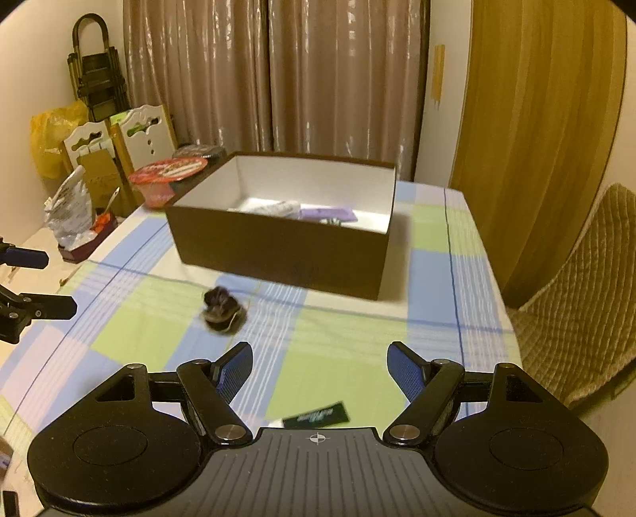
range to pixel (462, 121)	60.0 cm
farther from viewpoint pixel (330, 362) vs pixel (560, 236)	Pixel (560, 236)
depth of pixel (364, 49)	113.4 cm
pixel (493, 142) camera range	60.5 cm
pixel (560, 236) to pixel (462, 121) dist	49.8 cm
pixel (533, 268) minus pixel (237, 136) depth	-78.1 cm
